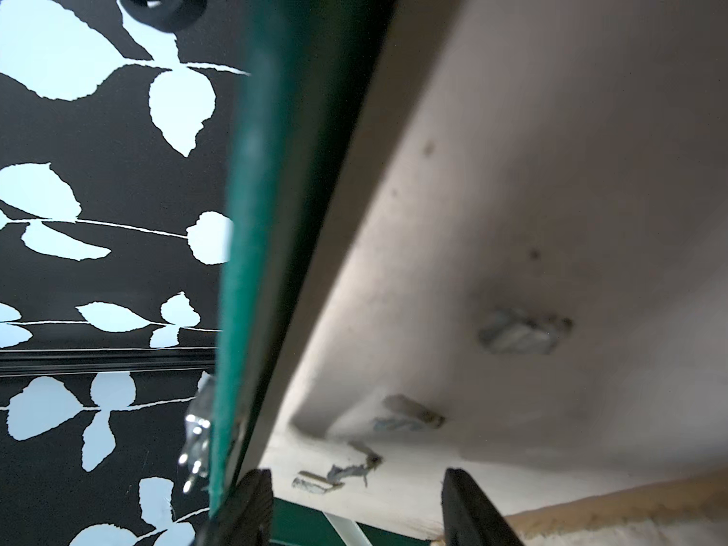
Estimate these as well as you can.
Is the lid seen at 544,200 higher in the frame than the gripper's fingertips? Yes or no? yes
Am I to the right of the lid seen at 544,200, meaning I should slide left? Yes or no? no
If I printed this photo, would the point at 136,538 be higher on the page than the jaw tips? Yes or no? no
